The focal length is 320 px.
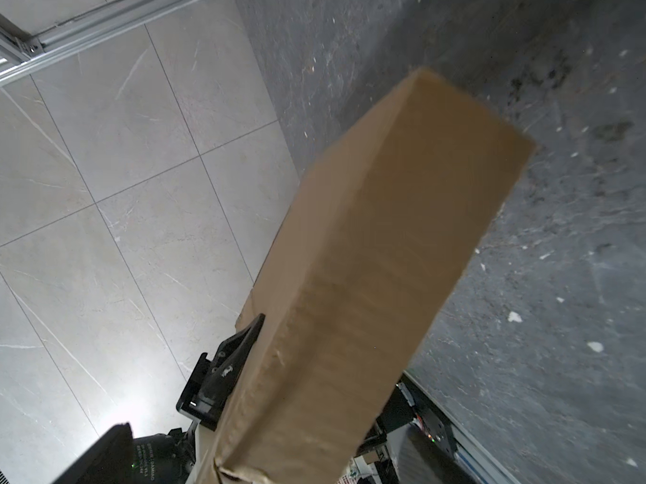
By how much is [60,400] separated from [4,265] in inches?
12.85

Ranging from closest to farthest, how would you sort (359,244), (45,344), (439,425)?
(359,244), (439,425), (45,344)

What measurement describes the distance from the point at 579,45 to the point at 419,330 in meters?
0.129

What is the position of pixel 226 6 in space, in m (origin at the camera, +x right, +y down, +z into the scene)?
(-0.208, -0.465, 0.671)

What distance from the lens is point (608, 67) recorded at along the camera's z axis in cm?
15.2

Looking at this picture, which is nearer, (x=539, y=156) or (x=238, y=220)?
(x=539, y=156)

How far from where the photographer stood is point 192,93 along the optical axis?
2.200 feet

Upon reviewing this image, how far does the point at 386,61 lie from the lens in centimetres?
27.2

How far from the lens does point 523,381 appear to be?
0.909ft

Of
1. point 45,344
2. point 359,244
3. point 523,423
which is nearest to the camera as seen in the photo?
point 359,244

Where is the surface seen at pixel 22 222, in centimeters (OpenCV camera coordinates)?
(-64.6, -4.2, 58.7)

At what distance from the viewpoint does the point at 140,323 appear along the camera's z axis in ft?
2.268

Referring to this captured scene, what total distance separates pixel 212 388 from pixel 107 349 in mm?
604

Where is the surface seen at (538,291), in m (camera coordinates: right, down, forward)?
(0.132, 0.030, 0.228)

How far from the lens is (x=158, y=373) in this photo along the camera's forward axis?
720 millimetres

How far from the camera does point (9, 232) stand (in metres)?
0.581

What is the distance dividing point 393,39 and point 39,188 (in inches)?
28.92

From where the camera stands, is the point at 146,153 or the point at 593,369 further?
the point at 146,153

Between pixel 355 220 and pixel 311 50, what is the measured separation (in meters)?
0.332

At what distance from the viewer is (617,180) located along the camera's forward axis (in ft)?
0.541

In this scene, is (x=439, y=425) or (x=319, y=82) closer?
(x=319, y=82)

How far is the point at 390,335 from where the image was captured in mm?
129

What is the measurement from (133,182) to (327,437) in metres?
0.700
